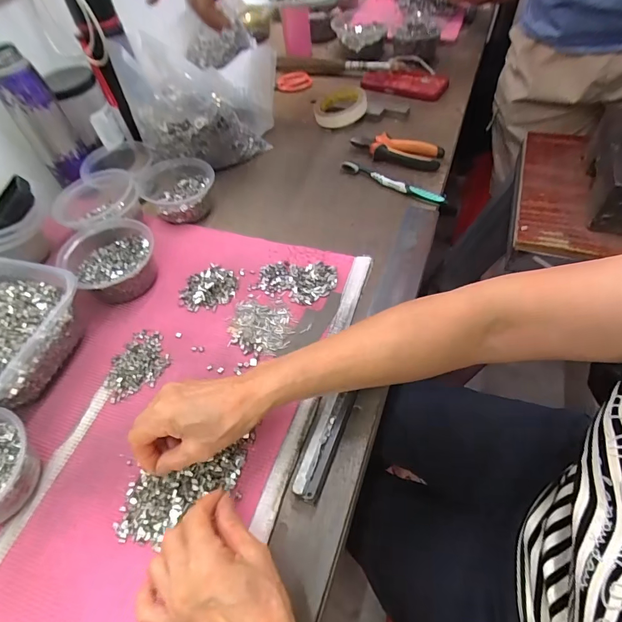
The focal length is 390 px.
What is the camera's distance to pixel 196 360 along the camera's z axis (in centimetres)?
45.1

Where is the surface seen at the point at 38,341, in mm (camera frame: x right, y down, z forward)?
(-300, 33, 428)

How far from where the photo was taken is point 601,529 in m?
0.268

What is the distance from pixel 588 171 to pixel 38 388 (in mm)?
830

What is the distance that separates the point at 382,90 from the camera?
787 millimetres

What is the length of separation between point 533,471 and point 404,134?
60.5 centimetres

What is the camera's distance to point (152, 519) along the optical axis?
35.0 cm

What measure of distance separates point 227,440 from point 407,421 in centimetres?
31.2

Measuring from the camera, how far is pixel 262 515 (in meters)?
0.349

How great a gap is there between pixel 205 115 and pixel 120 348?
1.253 feet

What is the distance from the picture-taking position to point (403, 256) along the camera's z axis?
517mm

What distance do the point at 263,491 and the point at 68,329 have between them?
0.293m

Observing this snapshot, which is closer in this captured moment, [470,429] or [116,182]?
[470,429]

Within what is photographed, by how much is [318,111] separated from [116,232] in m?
0.422

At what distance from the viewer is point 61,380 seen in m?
0.454

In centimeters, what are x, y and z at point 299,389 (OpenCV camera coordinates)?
(-1.0, 6.6, 32.8)

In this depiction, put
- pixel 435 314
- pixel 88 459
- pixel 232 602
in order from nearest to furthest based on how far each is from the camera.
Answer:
1. pixel 232 602
2. pixel 435 314
3. pixel 88 459

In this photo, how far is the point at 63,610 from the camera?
0.322 meters

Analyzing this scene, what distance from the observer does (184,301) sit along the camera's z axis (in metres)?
0.499

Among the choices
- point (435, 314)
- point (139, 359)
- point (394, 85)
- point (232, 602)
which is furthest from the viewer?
point (394, 85)

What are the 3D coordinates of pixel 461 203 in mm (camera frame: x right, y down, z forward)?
(573, -408, 1475)

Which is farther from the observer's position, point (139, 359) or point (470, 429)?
point (470, 429)

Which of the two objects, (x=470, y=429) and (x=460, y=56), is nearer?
(x=470, y=429)
